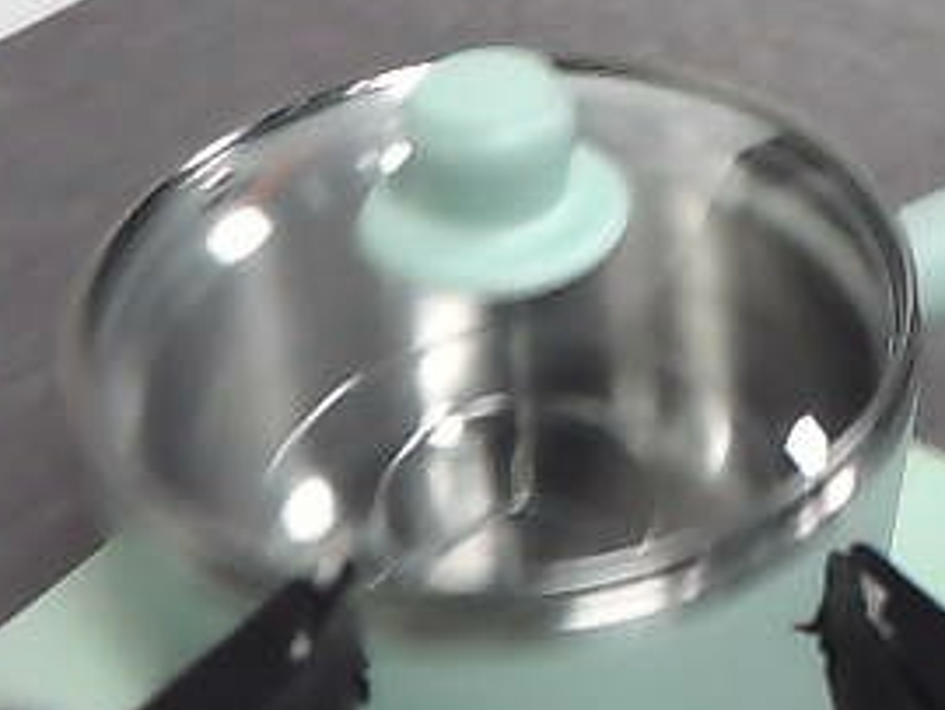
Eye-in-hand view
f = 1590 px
Along its longest axis, the lid measures 15.8 cm.
The scene depth at the lid is 28.5 cm.
